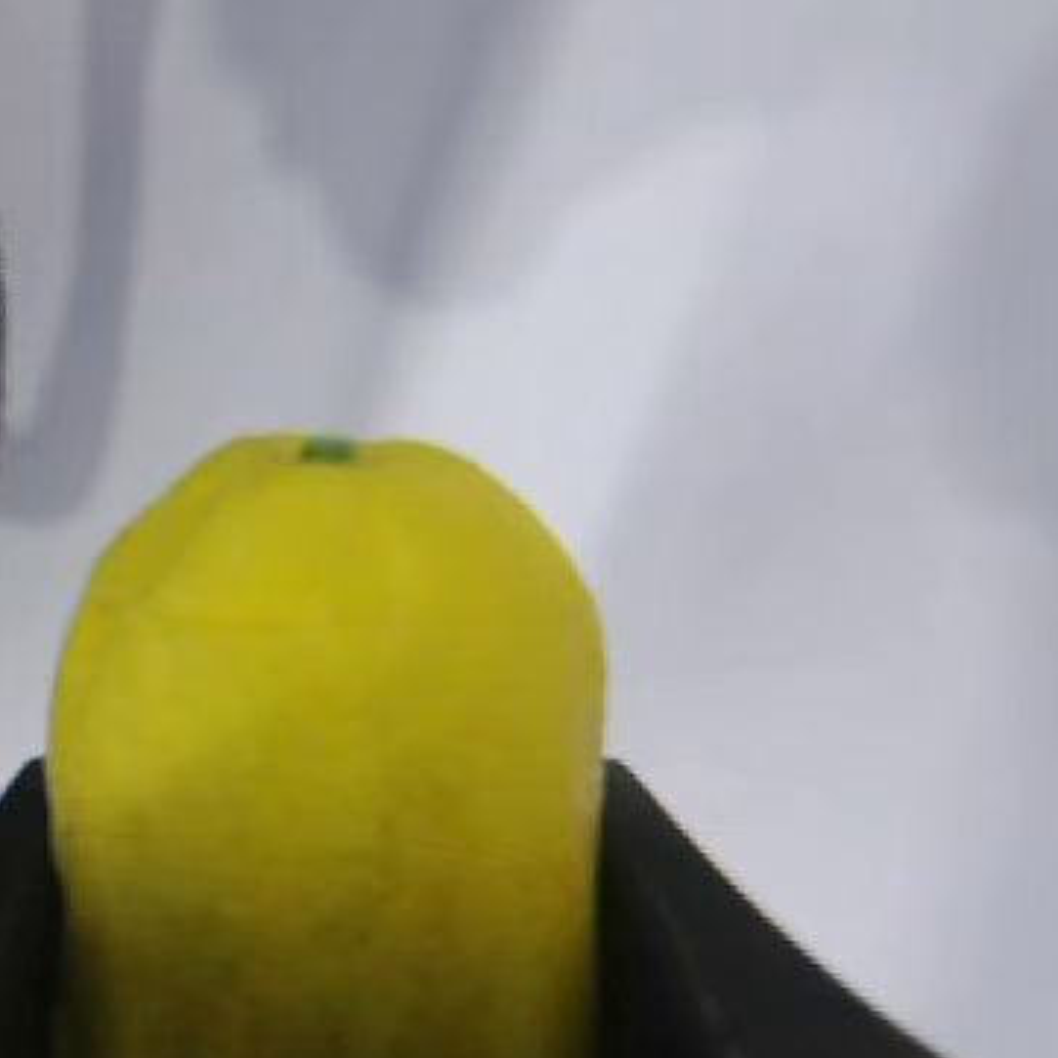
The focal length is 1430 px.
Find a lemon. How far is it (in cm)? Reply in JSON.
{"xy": [320, 763], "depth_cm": 8.7}
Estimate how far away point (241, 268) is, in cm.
22.1
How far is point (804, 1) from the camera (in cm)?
20.9
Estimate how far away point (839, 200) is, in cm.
21.1
